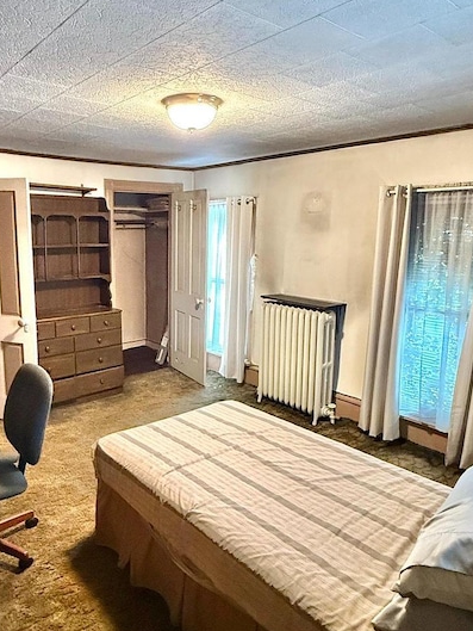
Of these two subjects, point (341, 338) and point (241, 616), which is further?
point (341, 338)

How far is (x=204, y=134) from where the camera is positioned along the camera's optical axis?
11.0ft

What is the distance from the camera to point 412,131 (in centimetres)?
341

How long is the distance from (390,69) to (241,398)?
129 inches

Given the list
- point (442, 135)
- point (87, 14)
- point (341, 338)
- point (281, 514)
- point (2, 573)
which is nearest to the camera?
point (87, 14)

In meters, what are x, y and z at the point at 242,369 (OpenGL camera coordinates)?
(0.05, -0.60, -5.07)

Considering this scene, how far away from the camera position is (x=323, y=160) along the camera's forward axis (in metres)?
4.10

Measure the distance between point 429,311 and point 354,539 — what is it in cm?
230

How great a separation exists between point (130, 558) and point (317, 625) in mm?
1178

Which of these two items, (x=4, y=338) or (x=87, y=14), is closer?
(x=87, y=14)

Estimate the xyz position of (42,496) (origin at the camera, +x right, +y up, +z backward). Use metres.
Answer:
(-1.27, -1.18, -2.82)

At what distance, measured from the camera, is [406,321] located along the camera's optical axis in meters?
3.63

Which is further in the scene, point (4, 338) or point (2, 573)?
point (4, 338)

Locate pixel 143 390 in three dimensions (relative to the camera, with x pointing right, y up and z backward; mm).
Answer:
(-1013, -804, -4749)

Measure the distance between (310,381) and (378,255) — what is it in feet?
4.03

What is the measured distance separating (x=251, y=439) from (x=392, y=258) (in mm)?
1934

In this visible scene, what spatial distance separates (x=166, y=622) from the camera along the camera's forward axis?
198 centimetres

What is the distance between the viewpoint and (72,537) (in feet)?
8.09

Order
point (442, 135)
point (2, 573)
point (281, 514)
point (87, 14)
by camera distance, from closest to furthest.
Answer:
1. point (87, 14)
2. point (281, 514)
3. point (2, 573)
4. point (442, 135)

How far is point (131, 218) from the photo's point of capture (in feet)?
18.9

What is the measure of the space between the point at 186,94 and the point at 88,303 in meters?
3.16

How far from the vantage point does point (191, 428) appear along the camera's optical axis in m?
2.46

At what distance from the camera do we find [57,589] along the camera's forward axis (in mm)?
2091
